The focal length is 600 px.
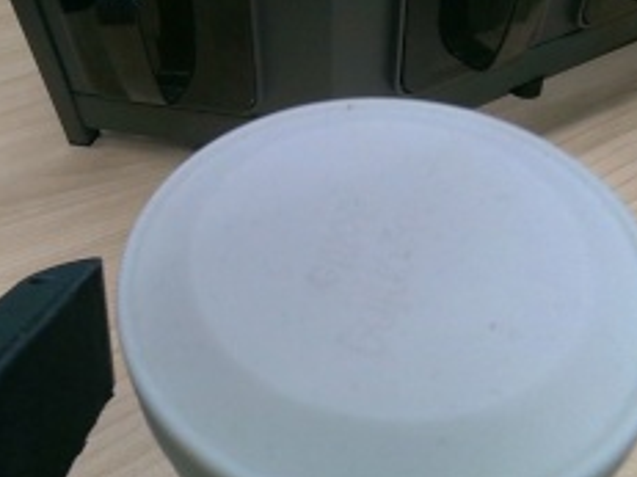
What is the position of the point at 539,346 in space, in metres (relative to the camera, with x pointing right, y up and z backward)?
(0.029, -0.014, -0.078)

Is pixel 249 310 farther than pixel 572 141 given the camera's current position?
No

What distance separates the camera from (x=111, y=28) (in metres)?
0.210

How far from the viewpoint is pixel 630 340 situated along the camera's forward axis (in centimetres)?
6.6

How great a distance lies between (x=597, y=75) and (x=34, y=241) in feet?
0.955

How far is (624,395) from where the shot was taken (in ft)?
0.205

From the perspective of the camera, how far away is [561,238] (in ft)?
0.296

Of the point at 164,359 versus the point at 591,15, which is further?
the point at 591,15

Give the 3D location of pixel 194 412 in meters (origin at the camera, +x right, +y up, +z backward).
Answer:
(-0.014, -0.019, -0.064)

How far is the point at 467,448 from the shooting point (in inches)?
2.53

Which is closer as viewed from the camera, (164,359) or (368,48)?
(164,359)

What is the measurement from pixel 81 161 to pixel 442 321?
0.248 metres

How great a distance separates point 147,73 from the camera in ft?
0.735

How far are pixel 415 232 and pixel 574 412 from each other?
0.098 ft

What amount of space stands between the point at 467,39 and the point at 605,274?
0.638ft

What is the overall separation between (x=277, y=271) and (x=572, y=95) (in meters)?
0.282

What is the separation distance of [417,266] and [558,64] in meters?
0.274

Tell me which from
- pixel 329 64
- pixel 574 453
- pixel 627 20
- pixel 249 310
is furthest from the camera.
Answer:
pixel 627 20

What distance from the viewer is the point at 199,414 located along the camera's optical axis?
0.212 feet

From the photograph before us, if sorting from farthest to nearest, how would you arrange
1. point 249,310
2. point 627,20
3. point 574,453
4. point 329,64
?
1. point 627,20
2. point 329,64
3. point 249,310
4. point 574,453

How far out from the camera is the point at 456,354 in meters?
0.077

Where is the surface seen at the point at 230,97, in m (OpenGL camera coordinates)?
(-0.037, 0.059, -0.250)

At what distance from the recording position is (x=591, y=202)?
8.6 cm
